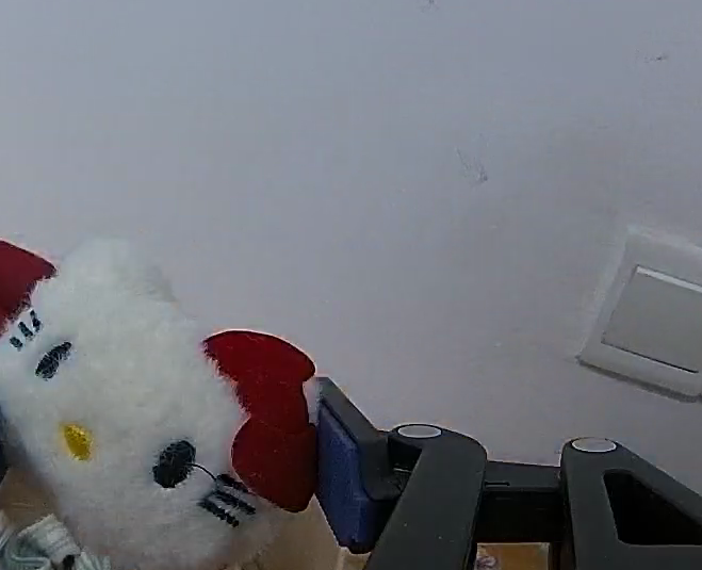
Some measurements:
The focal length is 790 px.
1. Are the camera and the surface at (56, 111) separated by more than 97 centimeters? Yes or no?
no
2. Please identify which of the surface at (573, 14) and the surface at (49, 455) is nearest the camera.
the surface at (49, 455)
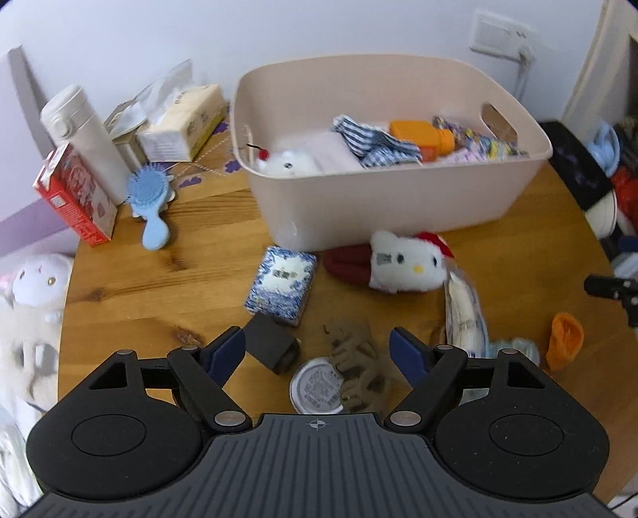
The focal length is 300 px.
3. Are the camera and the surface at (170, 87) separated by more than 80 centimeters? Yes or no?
no
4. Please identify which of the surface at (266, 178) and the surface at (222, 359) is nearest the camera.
the surface at (222, 359)
